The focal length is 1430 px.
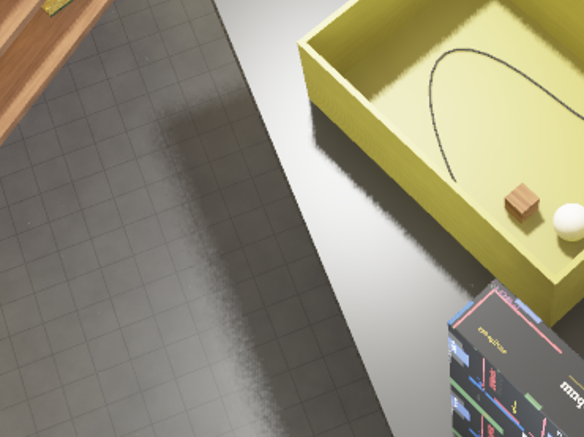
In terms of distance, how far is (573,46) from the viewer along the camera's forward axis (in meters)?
1.58

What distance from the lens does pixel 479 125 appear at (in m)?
1.57

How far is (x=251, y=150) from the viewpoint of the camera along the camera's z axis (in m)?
2.46

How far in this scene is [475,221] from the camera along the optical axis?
55.91 inches

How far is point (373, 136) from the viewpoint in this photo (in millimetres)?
1507

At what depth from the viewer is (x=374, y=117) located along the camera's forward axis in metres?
1.46

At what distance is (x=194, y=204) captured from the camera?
2.43m

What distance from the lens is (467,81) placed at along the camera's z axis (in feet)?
5.22

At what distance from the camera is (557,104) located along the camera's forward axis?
1566 mm
